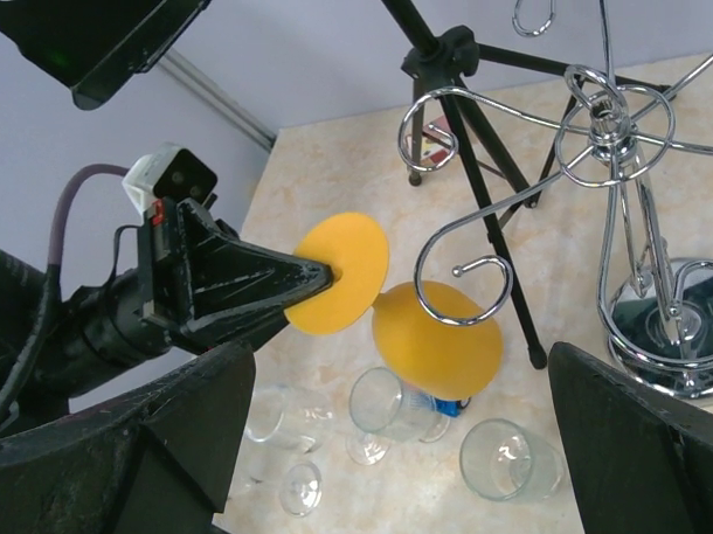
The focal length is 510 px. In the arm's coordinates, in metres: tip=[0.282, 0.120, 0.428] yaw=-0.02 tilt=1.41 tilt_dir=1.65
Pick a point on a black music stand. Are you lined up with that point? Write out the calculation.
Black music stand: at (442, 59)
Spot straight below the gripper: (636, 497)
Offset right in the image ≈ -0.042 m
Offset up in the image ≈ 0.314 m
Image right, in the arm's axes = (cos(yaw), sin(yaw)) = (cos(-0.02), sin(-0.02)) = (1.000, -0.020)
Image up, in the arm's axes = (-sin(yaw), cos(yaw)) = (0.020, 1.000)
Move = offset right · image right + offset up · image up = -0.042 · (1.000, -0.020) + 0.314 · (0.020, 1.000) = (-0.036, 0.315) m
New position = tip + move = (0.282, 0.120) + (-0.036, 0.315) = (0.246, 0.435) m
Length of the move = √((-0.036)² + 0.315²) = 0.317 m
Lined up (within 0.02 m)? 0.317 ≥ 0.02, so no
